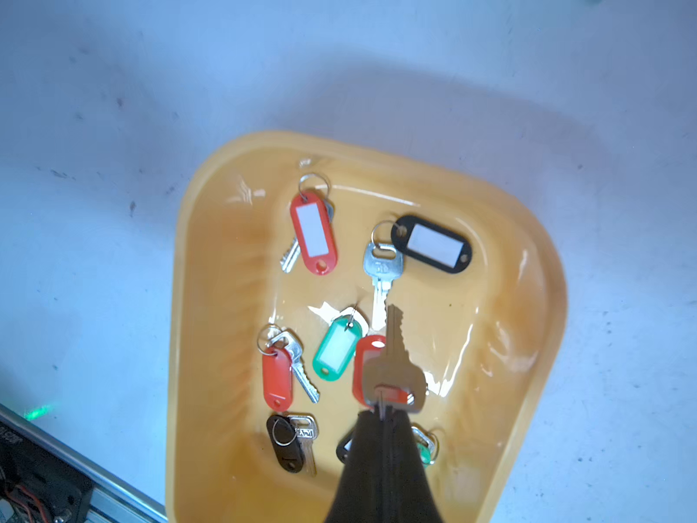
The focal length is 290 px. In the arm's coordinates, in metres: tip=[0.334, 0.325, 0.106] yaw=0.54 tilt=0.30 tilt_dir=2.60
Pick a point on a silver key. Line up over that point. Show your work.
Silver key: pixel (395, 362)
Spot straight below the gripper: (413, 315)
Offset right in the picture: about 0.000 m
Offset up in the picture: about 0.015 m (as if seen from straight overhead; perspective puts the point's pixel below the landing spot)
Picture right, in the arm's axes = (cos(yaw), sin(yaw)) = (cos(0.54), sin(0.54)) = (0.858, 0.514)
Picture up, in the arm's axes = (-sin(yaw), cos(yaw)) = (-0.514, 0.858)
Move = offset right * picture right + offset up * picture up = 0.000 * (0.858, 0.514) + 0.015 * (-0.514, 0.858) = (-0.008, 0.013) m
Target = tip + move = (0.334, 0.325) + (-0.008, 0.013) = (0.326, 0.338) m
Length of the move = sqrt((-0.008)^2 + 0.013^2) = 0.015 m
Lined up before the move (within 0.02 m)? 0.015 < 0.02, so yes
